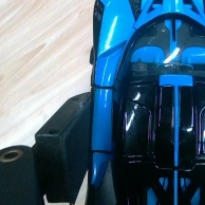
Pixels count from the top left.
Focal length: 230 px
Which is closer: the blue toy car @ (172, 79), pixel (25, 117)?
The blue toy car @ (172, 79).

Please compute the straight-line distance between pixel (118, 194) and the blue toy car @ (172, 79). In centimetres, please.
4 cm.

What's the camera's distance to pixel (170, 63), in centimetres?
8 cm.

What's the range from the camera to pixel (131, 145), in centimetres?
8 cm.

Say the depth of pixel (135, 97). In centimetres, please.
8 cm.

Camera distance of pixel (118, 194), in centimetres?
8 cm.

